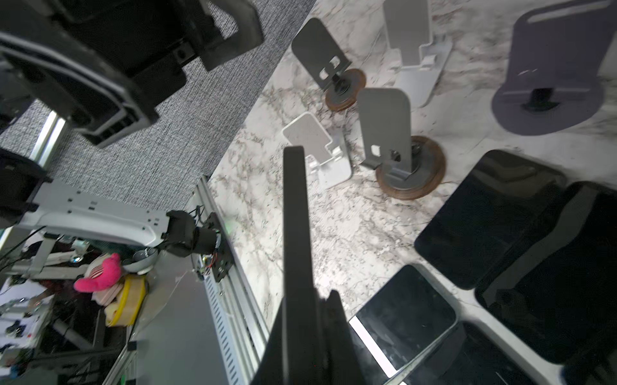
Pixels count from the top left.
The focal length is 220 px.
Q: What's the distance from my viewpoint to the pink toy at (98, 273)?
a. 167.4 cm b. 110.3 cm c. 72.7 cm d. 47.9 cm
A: c
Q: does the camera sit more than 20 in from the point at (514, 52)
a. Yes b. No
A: b
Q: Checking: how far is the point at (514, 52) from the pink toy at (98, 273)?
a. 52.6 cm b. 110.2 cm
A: b
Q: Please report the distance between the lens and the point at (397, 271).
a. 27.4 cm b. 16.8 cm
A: a
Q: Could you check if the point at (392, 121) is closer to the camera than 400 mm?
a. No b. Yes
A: b
